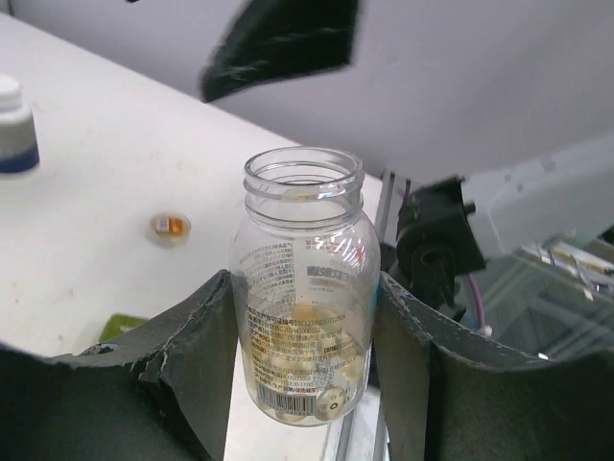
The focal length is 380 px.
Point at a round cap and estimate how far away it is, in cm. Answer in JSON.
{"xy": [10, 105], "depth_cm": 33.0}
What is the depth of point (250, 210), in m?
0.107
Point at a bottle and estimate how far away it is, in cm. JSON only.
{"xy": [305, 247], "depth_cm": 10.7}
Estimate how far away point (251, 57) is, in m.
0.174
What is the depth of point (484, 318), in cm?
43.7
